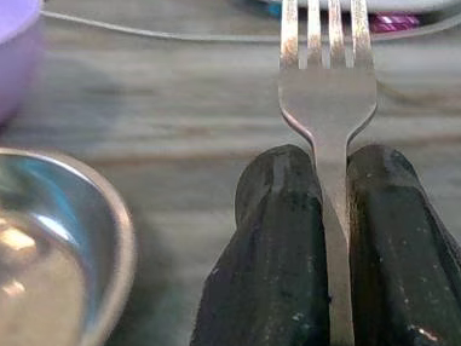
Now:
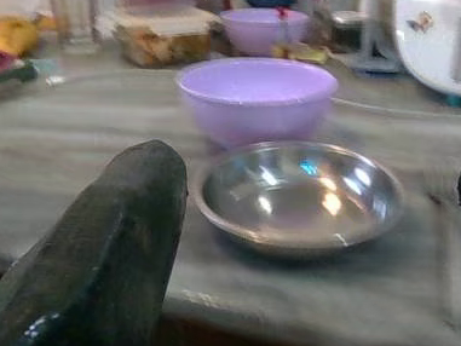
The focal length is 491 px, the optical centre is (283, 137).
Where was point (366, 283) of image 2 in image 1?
out of view
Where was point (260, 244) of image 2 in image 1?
out of view
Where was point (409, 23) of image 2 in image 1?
out of view
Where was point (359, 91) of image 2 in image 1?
[144, 2]
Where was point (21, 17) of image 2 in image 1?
out of view
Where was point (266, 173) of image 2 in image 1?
out of view
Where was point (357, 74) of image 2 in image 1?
out of view
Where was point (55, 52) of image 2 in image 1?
out of view
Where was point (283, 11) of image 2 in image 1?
out of view
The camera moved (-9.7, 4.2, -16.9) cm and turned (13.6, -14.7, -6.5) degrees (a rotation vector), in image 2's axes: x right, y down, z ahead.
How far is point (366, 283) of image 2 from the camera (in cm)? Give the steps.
In image 1: out of view, so can't triangulate
Depth by eye ≈ 28.1 cm
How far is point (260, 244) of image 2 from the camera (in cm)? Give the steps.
In image 1: out of view, so can't triangulate
Depth by eye ≈ 28.0 cm
